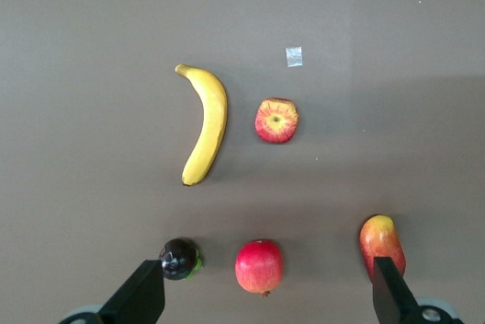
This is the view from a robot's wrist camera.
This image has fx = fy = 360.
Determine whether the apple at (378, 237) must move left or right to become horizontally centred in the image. left
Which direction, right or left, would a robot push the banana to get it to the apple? right
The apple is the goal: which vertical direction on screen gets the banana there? down
